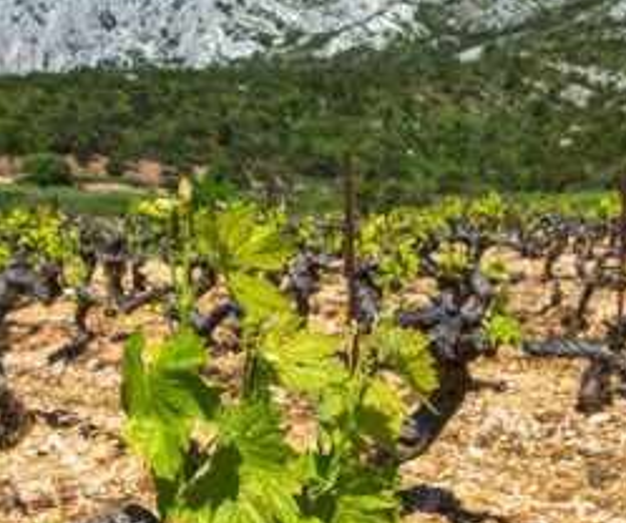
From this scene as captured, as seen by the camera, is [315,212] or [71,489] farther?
[315,212]

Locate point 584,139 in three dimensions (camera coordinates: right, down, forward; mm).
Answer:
(20068, -9094, 77172)

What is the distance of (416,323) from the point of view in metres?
9.51

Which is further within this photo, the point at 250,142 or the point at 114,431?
the point at 250,142

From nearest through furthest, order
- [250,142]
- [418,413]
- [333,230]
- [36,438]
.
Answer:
[418,413], [36,438], [333,230], [250,142]

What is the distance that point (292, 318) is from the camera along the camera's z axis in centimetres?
255

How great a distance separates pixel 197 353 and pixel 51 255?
14319mm

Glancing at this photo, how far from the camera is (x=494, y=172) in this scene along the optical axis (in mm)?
70710

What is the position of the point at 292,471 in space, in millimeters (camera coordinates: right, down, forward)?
(-58, 569, 2665)

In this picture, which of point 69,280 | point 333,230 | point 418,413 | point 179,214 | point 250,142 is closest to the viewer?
point 179,214

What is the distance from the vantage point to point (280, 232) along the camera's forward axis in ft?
7.59

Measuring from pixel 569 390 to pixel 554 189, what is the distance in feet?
177

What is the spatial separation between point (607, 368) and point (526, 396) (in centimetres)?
176

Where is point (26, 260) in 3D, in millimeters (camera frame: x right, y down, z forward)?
(-5017, -21, 16751)

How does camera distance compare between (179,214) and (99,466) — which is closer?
(179,214)

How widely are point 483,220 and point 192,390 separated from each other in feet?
70.0

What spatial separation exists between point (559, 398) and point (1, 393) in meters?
7.51

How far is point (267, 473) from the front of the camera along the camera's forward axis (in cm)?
240

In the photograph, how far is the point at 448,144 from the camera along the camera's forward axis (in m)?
76.3

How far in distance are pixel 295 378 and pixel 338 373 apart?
0.65 ft

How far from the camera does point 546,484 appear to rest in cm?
1055

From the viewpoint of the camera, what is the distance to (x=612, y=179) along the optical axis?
216 ft

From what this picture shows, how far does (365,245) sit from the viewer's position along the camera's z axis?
63.3ft
